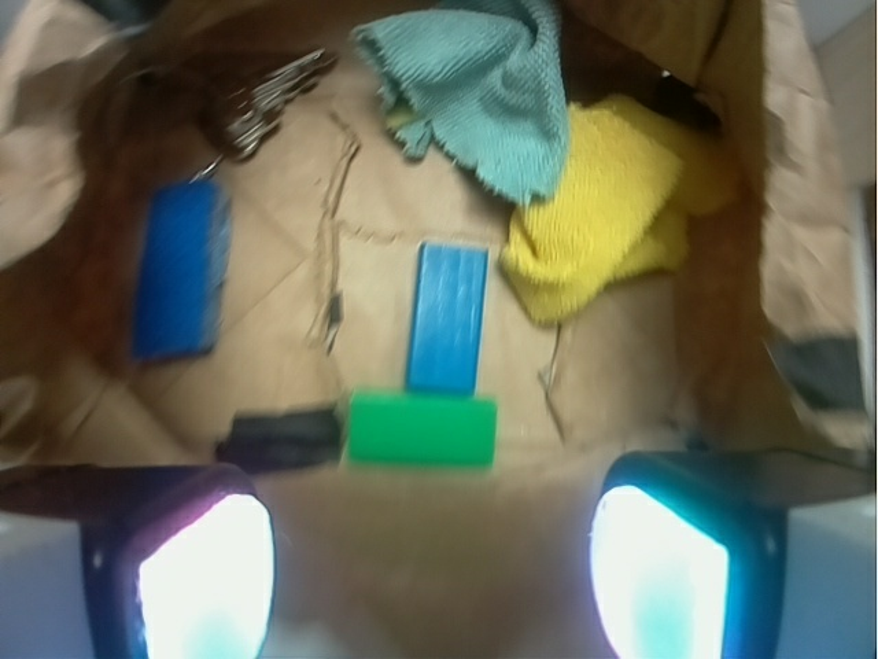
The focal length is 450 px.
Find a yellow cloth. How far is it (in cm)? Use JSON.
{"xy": [597, 206], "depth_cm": 16.9}
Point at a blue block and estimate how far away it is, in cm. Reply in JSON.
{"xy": [449, 316], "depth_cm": 18.9}
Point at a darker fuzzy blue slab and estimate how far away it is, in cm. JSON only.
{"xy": [180, 269], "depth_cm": 18.0}
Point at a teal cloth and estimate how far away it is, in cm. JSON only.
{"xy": [480, 83], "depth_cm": 17.5}
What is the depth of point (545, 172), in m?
0.168
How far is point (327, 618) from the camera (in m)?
0.188
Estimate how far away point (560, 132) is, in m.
0.163
